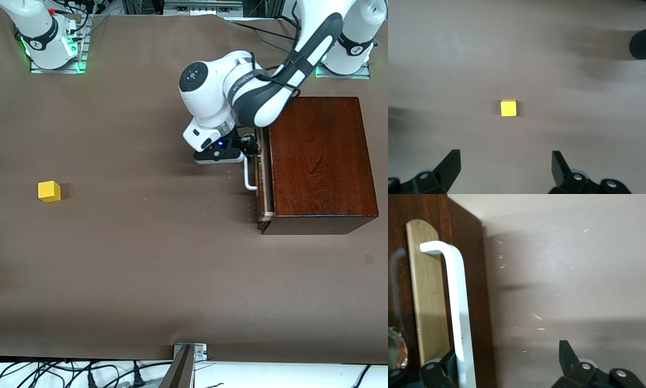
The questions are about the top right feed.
With a tolerance of 0.043 meters, is the gripper pointed at the block at (509,108)? Answer yes or no.

Yes.

How far must the end effector move forward until its tips are level with the block at (509,108)? Round it.

Approx. 0.35 meters.

